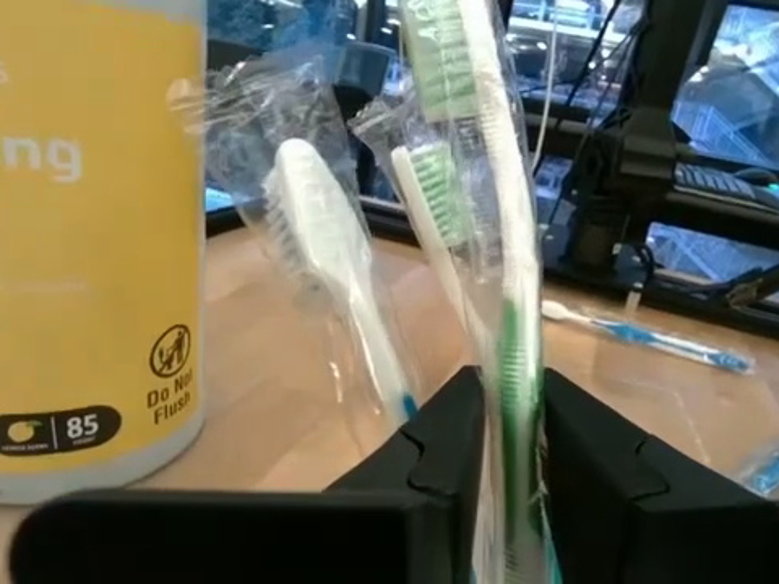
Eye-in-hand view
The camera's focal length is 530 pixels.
1. Wrist camera view: which way, up or down, to aim the gripper at the bottle?
up
2. Does the bottle appear on the right-hand side relative to the gripper? (yes/no)
No
